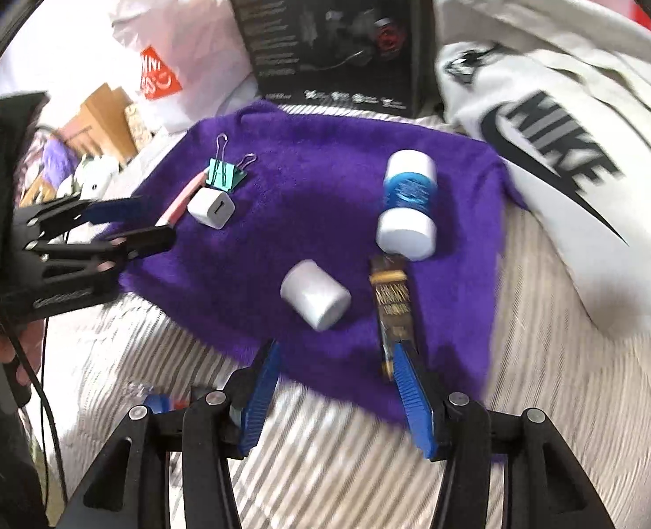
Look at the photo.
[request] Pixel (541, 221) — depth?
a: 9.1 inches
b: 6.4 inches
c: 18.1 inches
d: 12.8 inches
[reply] b
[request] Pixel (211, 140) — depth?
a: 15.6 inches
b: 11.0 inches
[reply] b
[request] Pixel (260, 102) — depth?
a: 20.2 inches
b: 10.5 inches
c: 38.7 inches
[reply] b
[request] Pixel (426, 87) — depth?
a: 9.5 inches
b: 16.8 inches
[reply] a
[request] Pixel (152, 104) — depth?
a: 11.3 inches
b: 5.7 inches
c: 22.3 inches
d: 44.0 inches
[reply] a
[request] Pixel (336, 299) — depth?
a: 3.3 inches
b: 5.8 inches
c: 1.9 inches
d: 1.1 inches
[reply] b
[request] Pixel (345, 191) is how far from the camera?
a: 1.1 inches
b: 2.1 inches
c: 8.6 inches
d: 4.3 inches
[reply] c
